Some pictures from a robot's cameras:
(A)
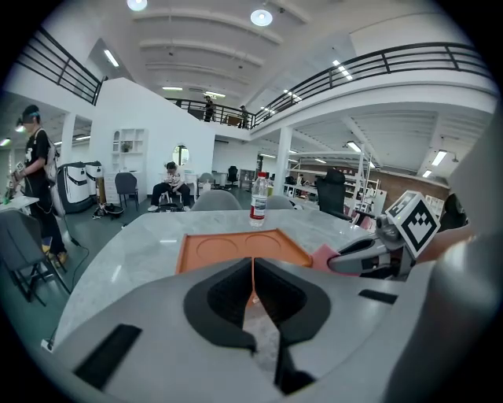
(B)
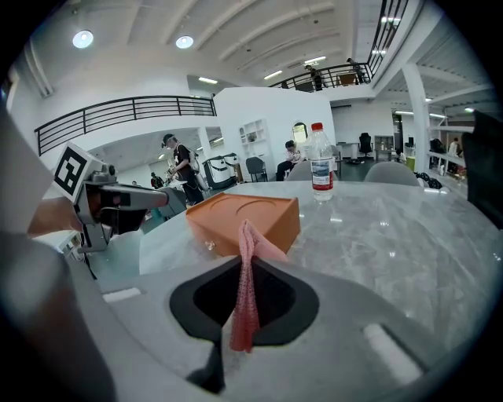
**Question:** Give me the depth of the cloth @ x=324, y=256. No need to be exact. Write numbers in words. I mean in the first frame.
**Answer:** Eighteen centimetres.

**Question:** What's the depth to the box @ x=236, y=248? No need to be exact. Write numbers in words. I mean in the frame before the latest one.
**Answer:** Twenty-four centimetres.

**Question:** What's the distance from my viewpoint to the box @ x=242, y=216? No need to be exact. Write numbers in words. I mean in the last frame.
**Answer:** Twenty-three centimetres.

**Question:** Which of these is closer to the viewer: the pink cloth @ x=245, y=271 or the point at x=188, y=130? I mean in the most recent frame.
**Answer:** The pink cloth @ x=245, y=271.

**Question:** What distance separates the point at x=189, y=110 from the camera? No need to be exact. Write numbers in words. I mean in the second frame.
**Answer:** Three hundred forty-two centimetres.

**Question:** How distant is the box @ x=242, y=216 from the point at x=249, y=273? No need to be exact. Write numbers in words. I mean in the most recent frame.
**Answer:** Fourteen centimetres.

